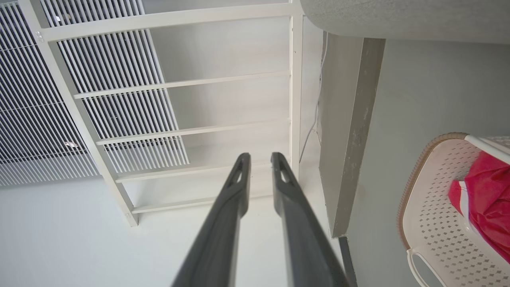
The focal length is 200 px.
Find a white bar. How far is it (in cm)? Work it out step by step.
Position in the image: (285, 73)
Edge pixels: (74, 96), (290, 72)
Span in pixels = √((290 − 74)² + (96 − 72)²) = 217 px
Real span ≈ 80.4 cm
Depth = focal length × real span / span in pixels = 200 × 80.4 / 217 = 74.1 cm
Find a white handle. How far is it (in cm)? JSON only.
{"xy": [411, 252], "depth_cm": 39.3}
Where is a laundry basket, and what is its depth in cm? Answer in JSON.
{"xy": [461, 258], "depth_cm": 36.1}
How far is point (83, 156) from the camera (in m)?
0.999
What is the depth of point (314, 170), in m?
1.077
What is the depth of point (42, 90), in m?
0.795
